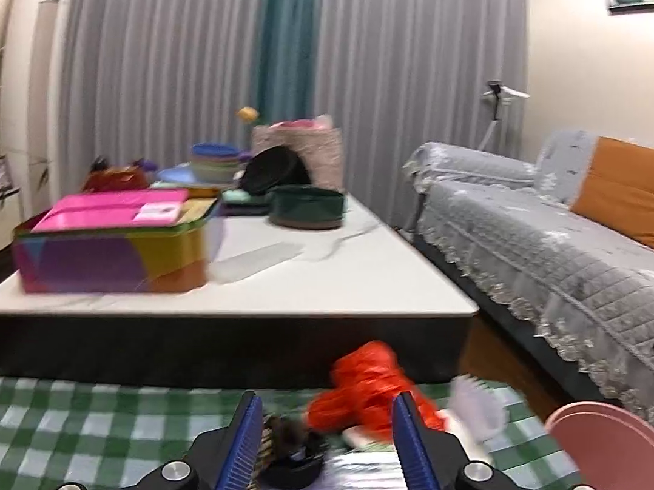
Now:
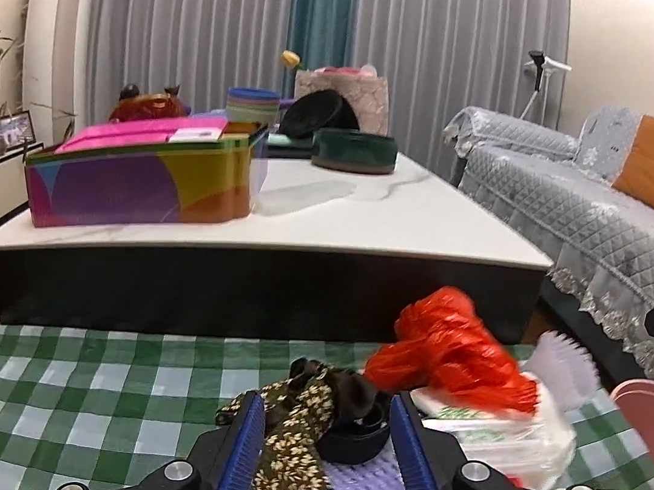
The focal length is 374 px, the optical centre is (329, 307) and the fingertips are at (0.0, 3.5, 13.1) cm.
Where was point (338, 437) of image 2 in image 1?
[278, 469]
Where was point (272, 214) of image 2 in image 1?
[226, 282]
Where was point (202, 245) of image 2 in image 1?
[167, 315]
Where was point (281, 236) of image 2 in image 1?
[232, 304]
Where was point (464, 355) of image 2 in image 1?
[383, 399]
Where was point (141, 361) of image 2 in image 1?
[122, 410]
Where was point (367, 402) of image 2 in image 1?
[298, 443]
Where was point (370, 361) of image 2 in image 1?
[313, 405]
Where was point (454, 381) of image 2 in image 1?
[376, 422]
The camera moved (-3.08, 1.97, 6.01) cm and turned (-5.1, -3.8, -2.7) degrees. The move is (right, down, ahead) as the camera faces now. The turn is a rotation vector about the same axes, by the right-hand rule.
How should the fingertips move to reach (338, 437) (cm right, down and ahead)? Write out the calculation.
In image 1: (278, 469)
Lens distortion: too large to triangulate
Depth: about 21.4 cm
Right of the camera: about 0.5 cm
Down from the camera: about 7.8 cm
Offset = (right, down, depth) - fingertips = (0.5, 7.8, 21.4) - (0.0, 3.5, 13.1) = (0.5, 4.3, 8.3) cm
If I closed now, would that point be between the fingertips? no
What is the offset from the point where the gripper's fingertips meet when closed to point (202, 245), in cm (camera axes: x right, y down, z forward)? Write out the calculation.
In image 1: (167, 315)
Lens distortion: too large to triangulate
Depth: about 28.2 cm
Right of the camera: about -10.1 cm
Down from the camera: about -4.9 cm
Offset = (right, down, depth) - fingertips = (-10.1, -4.9, 28.2) - (0.0, 3.5, 13.1) = (-10.1, -8.4, 15.1) cm
If I closed now, would that point be between the fingertips? no
